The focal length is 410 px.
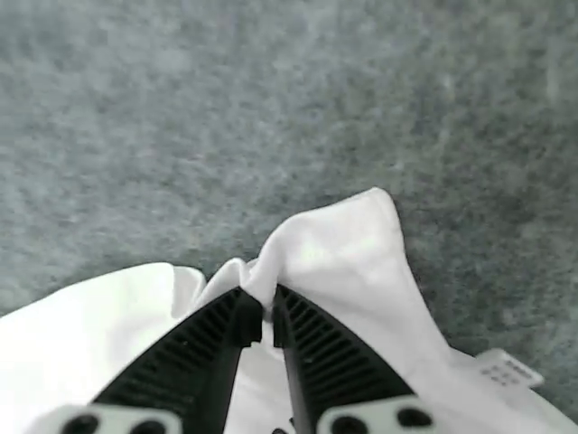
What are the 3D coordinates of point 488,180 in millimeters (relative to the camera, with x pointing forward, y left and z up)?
(109, -55, 9)

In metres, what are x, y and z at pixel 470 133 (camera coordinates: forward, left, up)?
(0.103, -0.048, 0.020)

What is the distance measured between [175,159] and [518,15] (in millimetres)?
88

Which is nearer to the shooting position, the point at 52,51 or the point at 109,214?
the point at 52,51

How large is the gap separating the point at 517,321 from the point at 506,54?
87mm

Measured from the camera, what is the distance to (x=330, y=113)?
0.337 feet

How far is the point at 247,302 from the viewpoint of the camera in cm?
11.6

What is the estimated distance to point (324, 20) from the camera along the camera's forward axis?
0.300 feet

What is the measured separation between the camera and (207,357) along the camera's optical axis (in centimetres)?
9.3

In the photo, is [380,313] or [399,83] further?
[380,313]

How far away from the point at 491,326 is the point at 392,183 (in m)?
0.065

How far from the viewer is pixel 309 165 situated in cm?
11.1

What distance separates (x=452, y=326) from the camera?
0.136 m

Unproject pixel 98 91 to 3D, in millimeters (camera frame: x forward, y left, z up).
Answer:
(104, 46, 31)

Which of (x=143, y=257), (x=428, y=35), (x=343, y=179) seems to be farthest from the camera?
(x=143, y=257)

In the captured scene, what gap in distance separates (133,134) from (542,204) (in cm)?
11.2

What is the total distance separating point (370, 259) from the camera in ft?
0.378

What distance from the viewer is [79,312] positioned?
13.9cm

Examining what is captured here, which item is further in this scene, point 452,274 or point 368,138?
point 452,274

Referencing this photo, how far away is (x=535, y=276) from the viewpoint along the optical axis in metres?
0.125

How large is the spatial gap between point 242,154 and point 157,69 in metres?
0.029

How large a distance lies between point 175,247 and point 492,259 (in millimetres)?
96

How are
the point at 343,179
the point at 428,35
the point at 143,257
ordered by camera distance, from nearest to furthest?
the point at 428,35
the point at 343,179
the point at 143,257
